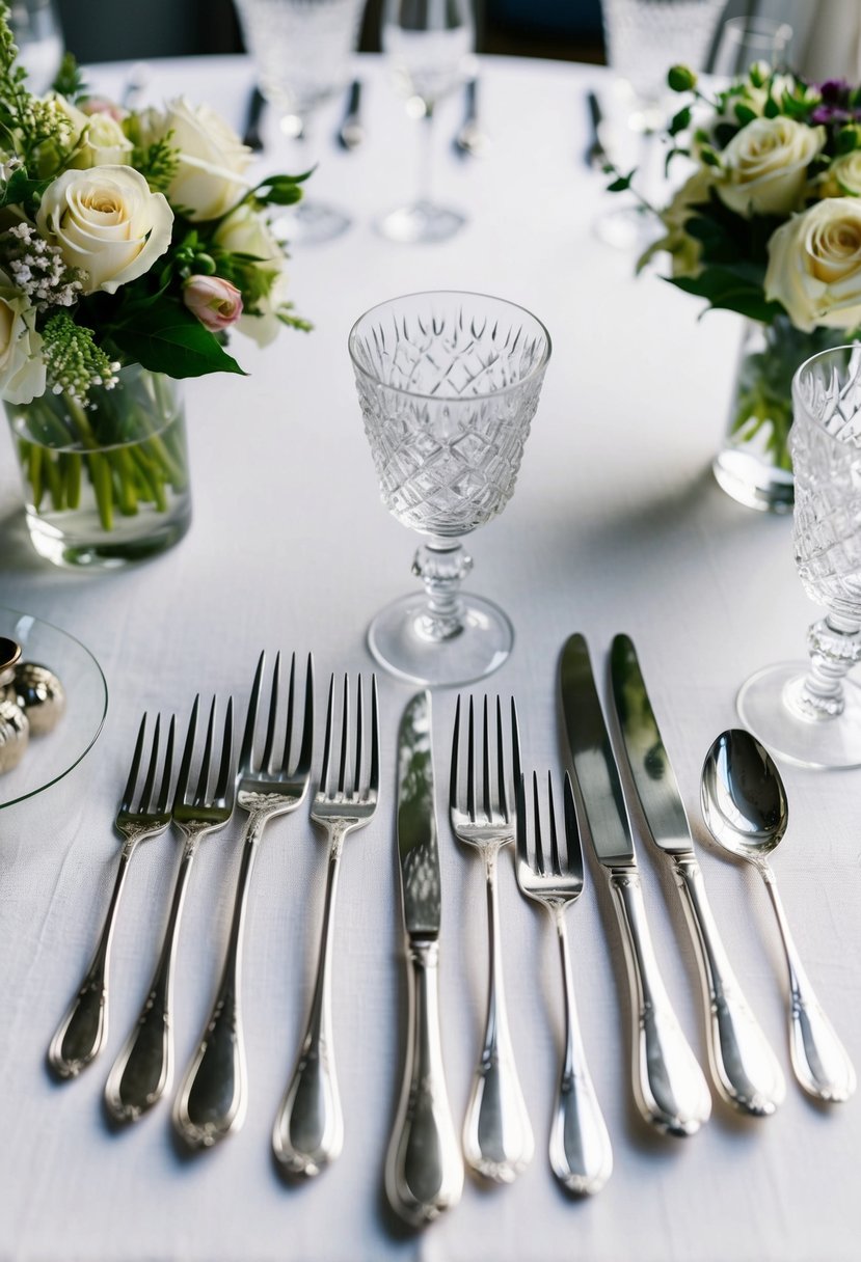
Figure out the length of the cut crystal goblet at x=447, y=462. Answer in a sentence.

The span of the cut crystal goblet at x=447, y=462 along its longest direction is 17.6 cm.

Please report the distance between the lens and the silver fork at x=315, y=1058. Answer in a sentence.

From the lens, the silver fork at x=315, y=1058 is about 60.9 cm away.

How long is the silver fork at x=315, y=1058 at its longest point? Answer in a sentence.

The estimate for the length of the silver fork at x=315, y=1058 is 17.7 cm.

